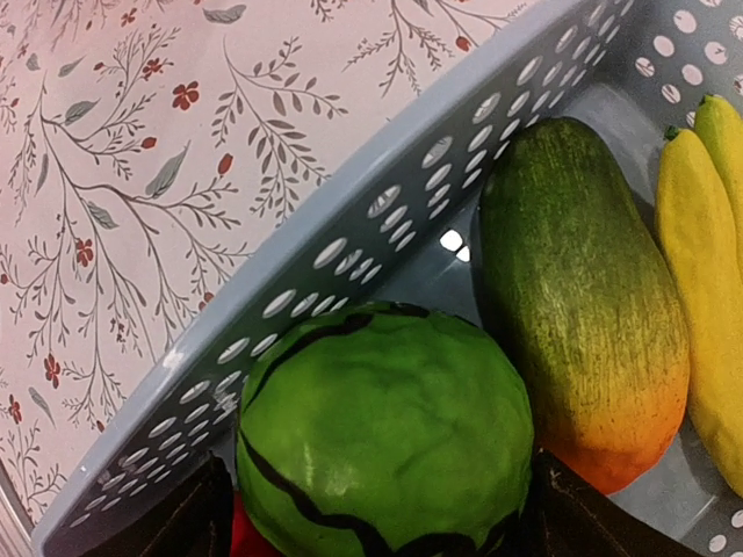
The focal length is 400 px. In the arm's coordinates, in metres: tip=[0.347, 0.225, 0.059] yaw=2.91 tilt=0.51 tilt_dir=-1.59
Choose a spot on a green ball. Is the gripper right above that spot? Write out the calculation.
Green ball: pixel (382, 406)
Going straight down, the gripper lands at: (378, 478)
Offset right in the picture: about 0.005 m
Offset up in the picture: about 0.029 m
Picture right, in the arm's axes = (cos(yaw), sin(yaw)) = (cos(2.91), sin(2.91)) = (-0.973, 0.230)
Picture up, in the arm's axes = (-sin(yaw), cos(yaw)) = (-0.230, -0.973)
Move = offset right * picture right + offset up * picture up = 0.005 * (-0.973, 0.230) + 0.029 * (-0.230, -0.973) = (-0.012, -0.027) m
New position = tip + move = (0.347, 0.225) + (-0.012, -0.027) = (0.335, 0.198) m
Length of the move = sqrt((-0.012)^2 + (-0.027)^2) = 0.030 m
Lined up (within 0.02 m)? 0.030 >= 0.02, so no
